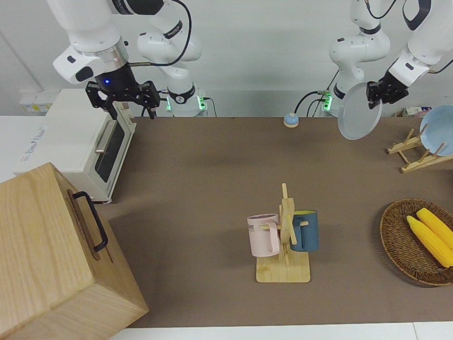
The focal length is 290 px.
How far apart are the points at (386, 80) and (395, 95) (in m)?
0.094
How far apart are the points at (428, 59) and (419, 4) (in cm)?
12.1
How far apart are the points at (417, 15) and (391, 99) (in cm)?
25.0
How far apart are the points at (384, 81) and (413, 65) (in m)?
0.101
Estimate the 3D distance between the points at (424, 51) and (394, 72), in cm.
7.5
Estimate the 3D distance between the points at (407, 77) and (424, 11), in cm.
14.1
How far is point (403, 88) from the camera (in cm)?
77.5
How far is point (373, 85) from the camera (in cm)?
80.9
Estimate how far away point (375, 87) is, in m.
0.814
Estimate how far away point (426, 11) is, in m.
0.642
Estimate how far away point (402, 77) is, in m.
0.692
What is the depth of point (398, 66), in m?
0.694
